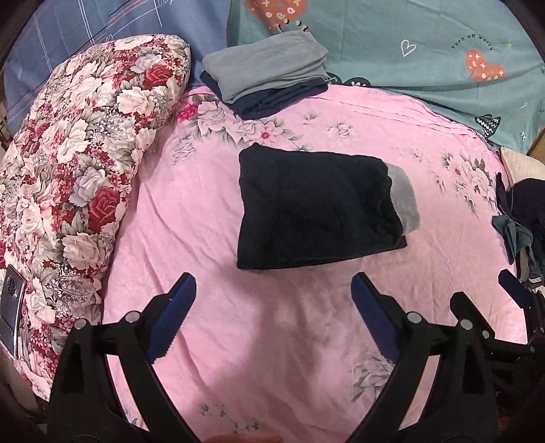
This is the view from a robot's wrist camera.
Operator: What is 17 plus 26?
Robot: 43
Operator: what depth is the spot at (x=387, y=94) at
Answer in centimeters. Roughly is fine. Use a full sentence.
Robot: The spot at (x=387, y=94) sits 40 cm from the camera.
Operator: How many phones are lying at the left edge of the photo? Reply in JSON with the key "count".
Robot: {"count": 1}
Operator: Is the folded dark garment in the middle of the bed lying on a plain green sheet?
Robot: No, the sheet is pink with flowers.
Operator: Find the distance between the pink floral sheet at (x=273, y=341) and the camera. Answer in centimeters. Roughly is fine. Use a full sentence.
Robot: The camera sees the pink floral sheet at (x=273, y=341) at a depth of 22 cm.
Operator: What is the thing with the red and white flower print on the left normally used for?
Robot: Resting your head on
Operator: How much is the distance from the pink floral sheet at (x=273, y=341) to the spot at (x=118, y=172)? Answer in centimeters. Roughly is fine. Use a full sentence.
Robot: The pink floral sheet at (x=273, y=341) and the spot at (x=118, y=172) are 33 cm apart.
